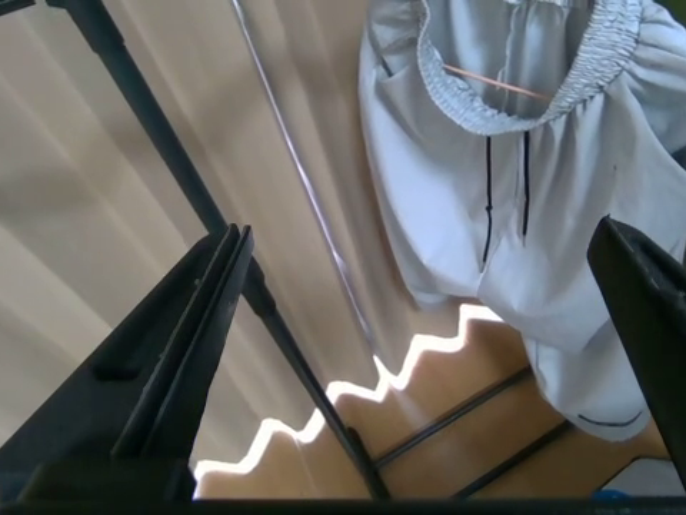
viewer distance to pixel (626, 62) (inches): 12.0
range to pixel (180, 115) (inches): 22.5
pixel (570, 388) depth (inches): 30.4
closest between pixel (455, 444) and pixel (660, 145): pixel (660, 145)
